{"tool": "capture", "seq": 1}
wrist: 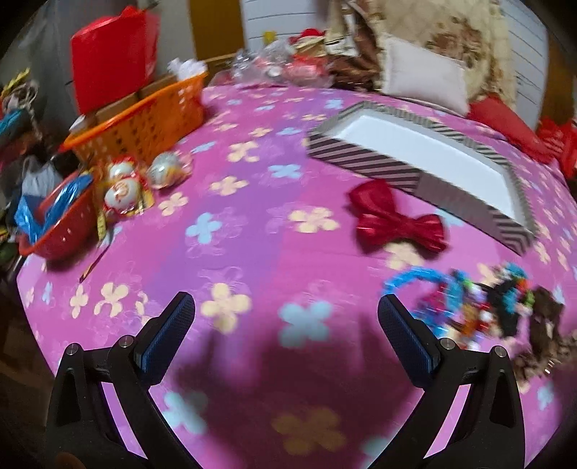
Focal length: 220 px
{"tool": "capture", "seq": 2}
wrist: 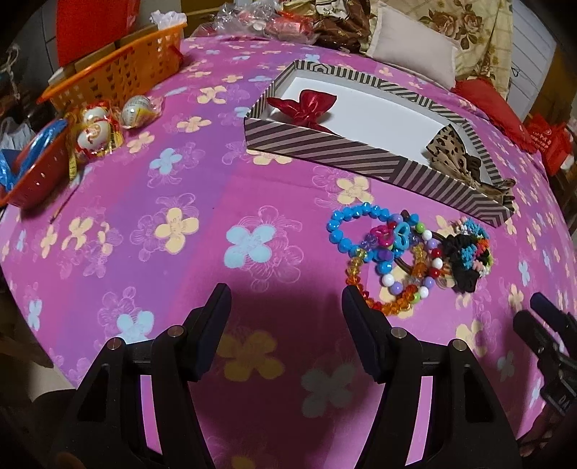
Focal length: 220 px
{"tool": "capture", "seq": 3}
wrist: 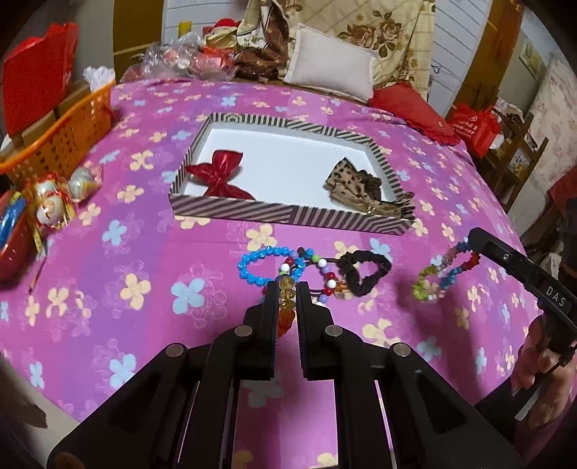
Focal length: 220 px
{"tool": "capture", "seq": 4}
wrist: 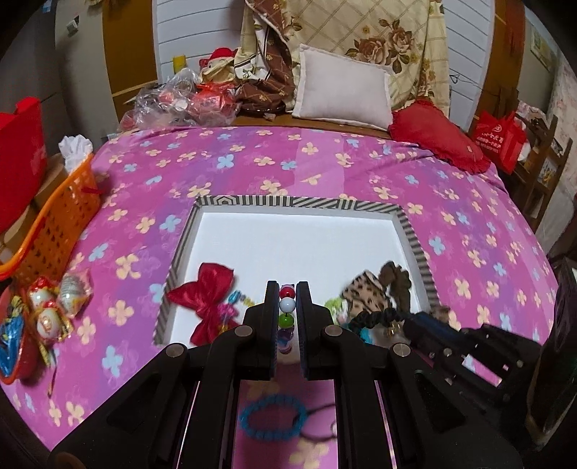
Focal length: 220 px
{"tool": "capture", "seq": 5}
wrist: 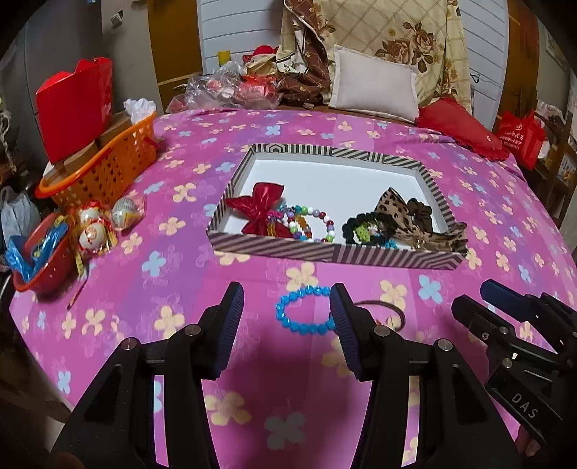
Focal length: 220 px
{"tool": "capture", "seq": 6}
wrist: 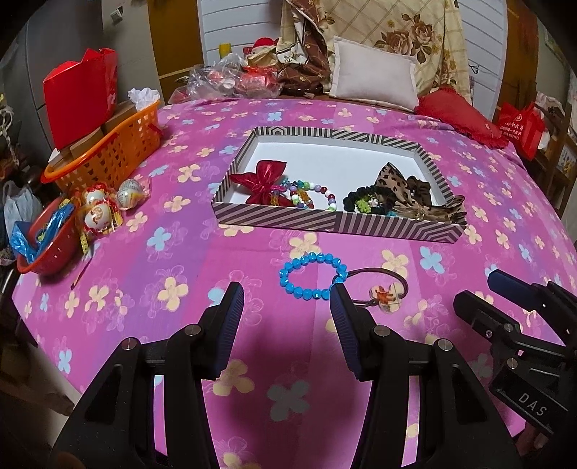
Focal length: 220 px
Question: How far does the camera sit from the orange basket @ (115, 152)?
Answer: 32.1 centimetres.

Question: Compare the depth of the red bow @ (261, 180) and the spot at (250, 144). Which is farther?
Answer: The spot at (250, 144).

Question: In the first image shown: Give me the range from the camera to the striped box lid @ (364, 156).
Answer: 23.4 centimetres.

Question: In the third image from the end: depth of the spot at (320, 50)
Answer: 69.8 centimetres.

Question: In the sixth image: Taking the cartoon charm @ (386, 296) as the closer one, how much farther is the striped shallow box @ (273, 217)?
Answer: 5.5 centimetres.

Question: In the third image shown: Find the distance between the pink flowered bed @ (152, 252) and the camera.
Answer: 22.1 centimetres.

